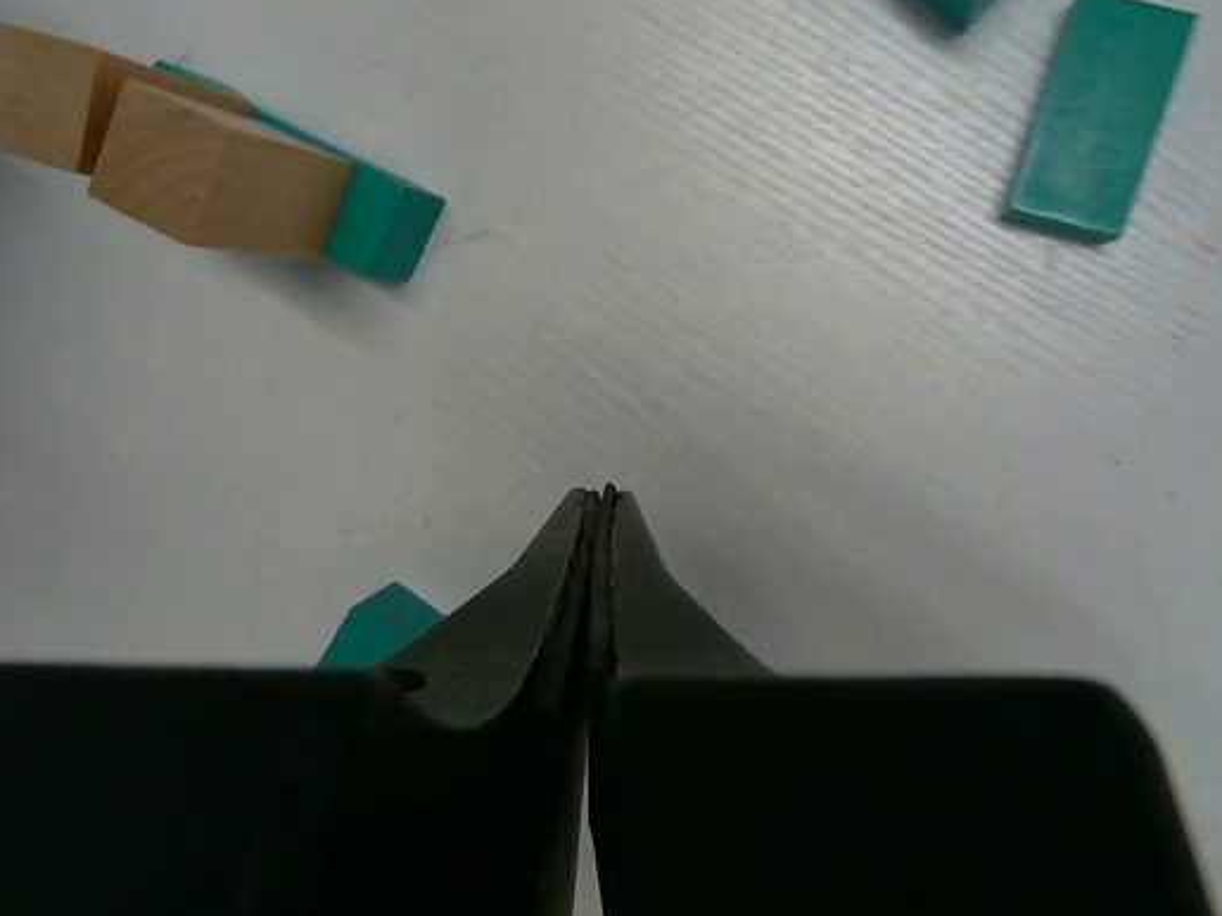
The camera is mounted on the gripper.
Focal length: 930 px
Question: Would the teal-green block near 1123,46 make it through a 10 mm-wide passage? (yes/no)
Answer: No

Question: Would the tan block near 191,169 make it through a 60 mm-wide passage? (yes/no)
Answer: Yes

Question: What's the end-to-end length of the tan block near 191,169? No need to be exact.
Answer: 53 mm

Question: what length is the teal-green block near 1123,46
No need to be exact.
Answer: 51 mm

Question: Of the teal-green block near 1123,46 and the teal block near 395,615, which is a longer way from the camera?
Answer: The teal block

